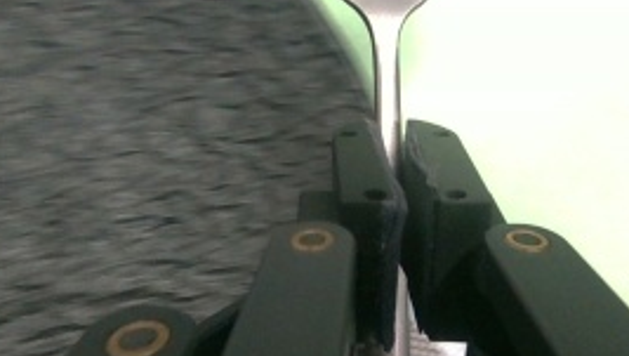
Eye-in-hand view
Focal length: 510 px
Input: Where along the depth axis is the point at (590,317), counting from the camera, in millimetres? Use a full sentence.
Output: The z-distance from the camera to the point at (590,317) is 60 millimetres.
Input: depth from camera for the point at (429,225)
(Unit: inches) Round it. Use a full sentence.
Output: The camera is separated from the point at (429,225) by 3 inches.
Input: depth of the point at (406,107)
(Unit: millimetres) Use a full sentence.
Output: The camera is separated from the point at (406,107) by 150 millimetres.
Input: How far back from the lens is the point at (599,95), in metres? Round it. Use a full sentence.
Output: In this image, the depth of the point at (599,95) is roughly 0.16 metres.
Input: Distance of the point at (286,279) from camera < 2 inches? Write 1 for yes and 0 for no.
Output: 0
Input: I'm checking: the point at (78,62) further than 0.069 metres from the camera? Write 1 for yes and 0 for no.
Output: 1
